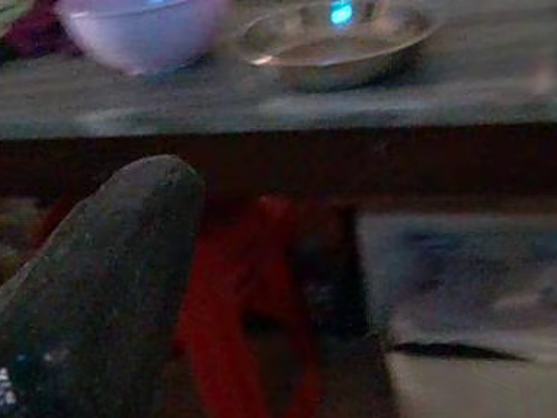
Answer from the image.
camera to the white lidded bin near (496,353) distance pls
824 millimeters
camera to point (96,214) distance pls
77 millimeters
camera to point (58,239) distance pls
73 millimeters
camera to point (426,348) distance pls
843 millimeters
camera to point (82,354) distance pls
64 millimeters
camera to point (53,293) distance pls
65 millimeters
